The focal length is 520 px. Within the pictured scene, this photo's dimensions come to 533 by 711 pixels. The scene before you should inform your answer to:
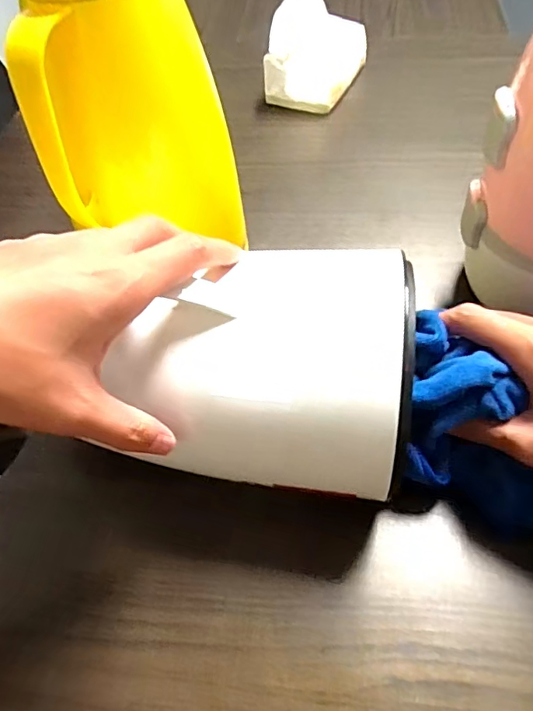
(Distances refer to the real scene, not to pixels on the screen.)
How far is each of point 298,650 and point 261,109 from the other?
0.637 metres

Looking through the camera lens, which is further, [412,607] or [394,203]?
[394,203]

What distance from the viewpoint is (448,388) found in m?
0.307

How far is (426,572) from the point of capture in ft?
1.095

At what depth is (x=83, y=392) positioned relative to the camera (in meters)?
0.231

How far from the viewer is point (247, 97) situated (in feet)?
2.317

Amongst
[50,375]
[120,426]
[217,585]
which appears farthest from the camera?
[217,585]

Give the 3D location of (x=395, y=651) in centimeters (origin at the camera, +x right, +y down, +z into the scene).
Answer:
(7.7, 17.6, 30.5)

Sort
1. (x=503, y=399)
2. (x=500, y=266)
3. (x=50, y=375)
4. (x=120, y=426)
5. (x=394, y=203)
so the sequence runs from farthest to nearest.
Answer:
(x=394, y=203) > (x=500, y=266) > (x=503, y=399) > (x=120, y=426) > (x=50, y=375)

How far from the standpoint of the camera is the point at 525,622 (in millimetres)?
317

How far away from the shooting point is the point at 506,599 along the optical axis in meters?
0.324

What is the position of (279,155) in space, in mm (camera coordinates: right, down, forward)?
(15, -239, 626)

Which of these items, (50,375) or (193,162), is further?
(193,162)

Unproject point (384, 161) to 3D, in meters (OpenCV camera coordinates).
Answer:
(0.138, -0.227, 0.611)

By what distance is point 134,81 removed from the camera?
0.360 m

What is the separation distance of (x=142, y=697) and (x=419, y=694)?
0.161 metres

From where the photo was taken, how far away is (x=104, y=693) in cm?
29.9

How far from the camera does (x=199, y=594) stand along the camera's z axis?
337 millimetres

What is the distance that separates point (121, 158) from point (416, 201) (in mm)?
317

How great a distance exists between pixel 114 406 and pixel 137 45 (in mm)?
254

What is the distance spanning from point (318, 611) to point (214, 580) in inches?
2.81

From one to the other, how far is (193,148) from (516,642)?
0.407 m
